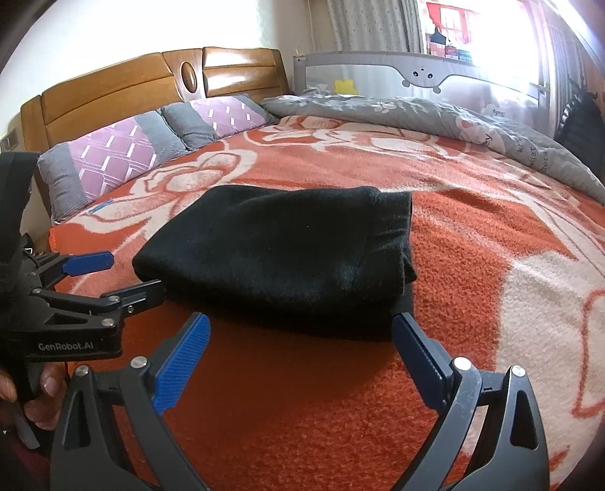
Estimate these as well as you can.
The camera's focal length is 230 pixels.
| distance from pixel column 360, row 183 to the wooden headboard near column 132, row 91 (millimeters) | 1086 |
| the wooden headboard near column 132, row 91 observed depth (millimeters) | 658 |
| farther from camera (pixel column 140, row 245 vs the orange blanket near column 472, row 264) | pixel column 140, row 245 |
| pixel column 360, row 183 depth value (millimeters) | 398 |
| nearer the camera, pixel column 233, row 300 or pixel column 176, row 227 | pixel column 233, row 300 |
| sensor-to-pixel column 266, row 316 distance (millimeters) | 180 |
